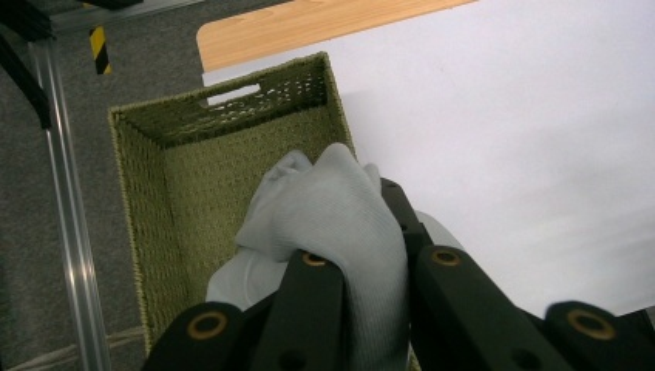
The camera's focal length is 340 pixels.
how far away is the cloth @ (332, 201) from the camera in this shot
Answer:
0.084 metres
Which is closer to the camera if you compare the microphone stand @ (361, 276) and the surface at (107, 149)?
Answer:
no microphone stand in this image
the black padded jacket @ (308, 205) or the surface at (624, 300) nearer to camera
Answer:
not in frame
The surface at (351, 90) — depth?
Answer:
0.502 metres
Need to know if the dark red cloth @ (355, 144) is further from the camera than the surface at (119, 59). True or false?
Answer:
not in this picture
